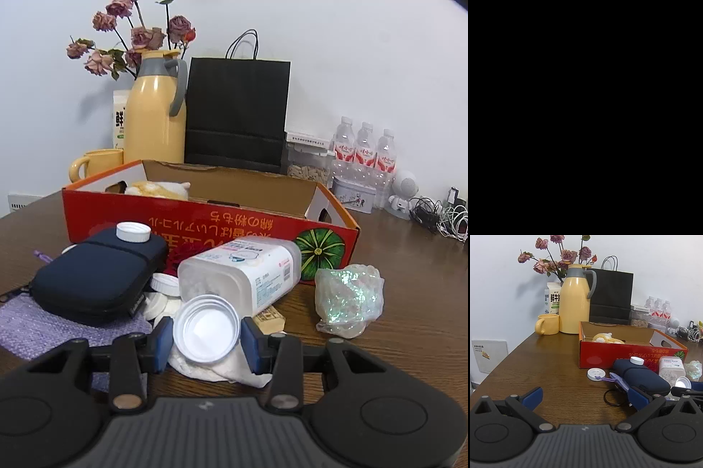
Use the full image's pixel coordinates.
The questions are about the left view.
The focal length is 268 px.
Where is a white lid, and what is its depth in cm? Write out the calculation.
Location: (206, 333)
Edge pixels: (205, 363), (207, 294)
Apparent size = sqrt((207 - 205)^2 + (363 - 294)^2) = 69 px
Real size: about 3.9 cm
Distance = focal length * real size / apparent size = 268 * 3.9 / 69 = 15.1 cm
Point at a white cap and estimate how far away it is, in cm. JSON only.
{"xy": [133, 231], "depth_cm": 21.6}
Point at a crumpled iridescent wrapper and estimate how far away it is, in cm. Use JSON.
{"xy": [348, 297], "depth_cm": 17.9}
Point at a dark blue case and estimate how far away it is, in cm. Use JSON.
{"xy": [98, 277], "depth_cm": 15.8}
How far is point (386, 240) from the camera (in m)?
0.417
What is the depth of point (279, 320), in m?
0.186
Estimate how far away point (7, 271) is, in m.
0.246
